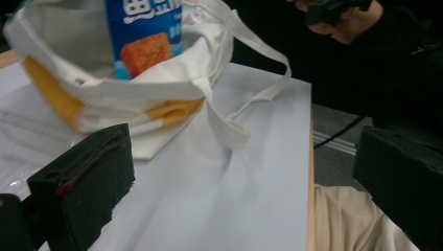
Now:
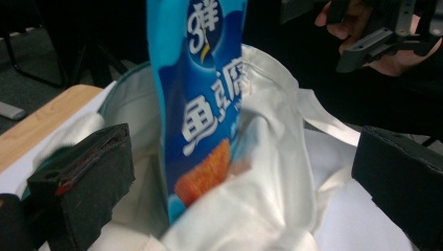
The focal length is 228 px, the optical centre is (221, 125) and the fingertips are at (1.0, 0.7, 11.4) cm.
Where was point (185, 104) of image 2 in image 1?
out of view
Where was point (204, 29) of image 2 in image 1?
out of view
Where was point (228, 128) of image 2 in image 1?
[166, 26]
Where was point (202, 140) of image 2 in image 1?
[140, 19]
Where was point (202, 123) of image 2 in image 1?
[139, 7]
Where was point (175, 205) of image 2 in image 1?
[121, 69]
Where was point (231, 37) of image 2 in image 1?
out of view
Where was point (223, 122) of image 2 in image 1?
[159, 17]
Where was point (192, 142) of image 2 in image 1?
[131, 17]
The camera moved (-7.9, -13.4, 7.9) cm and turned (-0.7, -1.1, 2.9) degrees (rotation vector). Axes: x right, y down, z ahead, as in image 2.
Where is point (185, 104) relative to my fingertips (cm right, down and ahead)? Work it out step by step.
In image 1: out of view, so can't triangulate
Depth ≈ 15.7 cm
Right of the camera = (x - centre x) * depth / focal length = (185 - 221) * 15.7 / 228 = -2.5 cm
Down from the camera = (y - centre y) * depth / focal length = (104 - 125) * 15.7 / 228 = -1.4 cm
Offset = (right, down, depth) - fingertips = (-2.5, -1.4, 15.7) - (1.0, 0.7, 11.4) = (-3.5, -2.1, 4.3) cm
If I closed now, would that point be between the fingertips? no
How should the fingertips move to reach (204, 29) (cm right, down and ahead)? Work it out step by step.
In image 1: out of view, so can't triangulate
Depth ≈ 15.1 cm
Right of the camera = (x - centre x) * depth / focal length = (204 - 221) * 15.1 / 228 = -1.1 cm
Down from the camera = (y - centre y) * depth / focal length = (29 - 125) * 15.1 / 228 = -6.4 cm
Offset = (right, down, depth) - fingertips = (-1.1, -6.4, 15.1) - (1.0, 0.7, 11.4) = (-2.1, -7.1, 3.7) cm
If I closed now, would that point be between the fingertips? no
